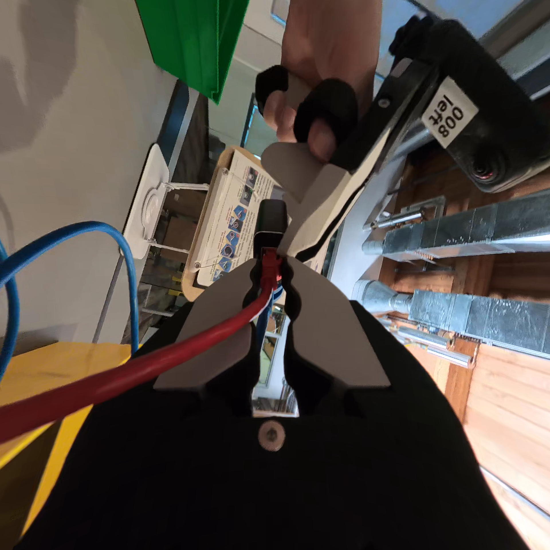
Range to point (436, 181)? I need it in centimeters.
320.5 cm

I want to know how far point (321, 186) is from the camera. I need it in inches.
4.8 in

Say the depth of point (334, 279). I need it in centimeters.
316.9 cm

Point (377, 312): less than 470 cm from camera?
yes

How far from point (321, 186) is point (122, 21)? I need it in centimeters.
33.9 cm

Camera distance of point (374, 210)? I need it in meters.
3.328 m

